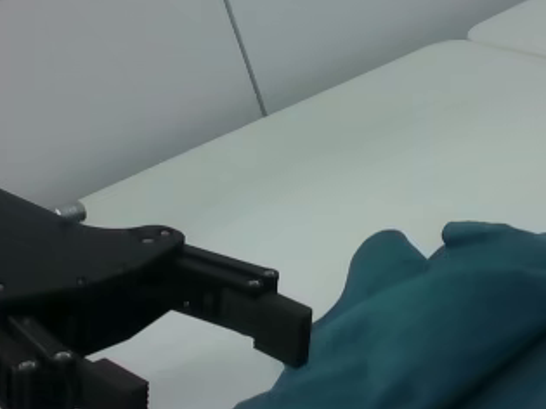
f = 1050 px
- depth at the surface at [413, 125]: 74 cm
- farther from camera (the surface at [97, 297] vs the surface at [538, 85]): the surface at [538, 85]
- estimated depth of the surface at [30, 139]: 85 cm
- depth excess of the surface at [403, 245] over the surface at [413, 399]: 12 cm
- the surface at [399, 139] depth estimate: 72 cm
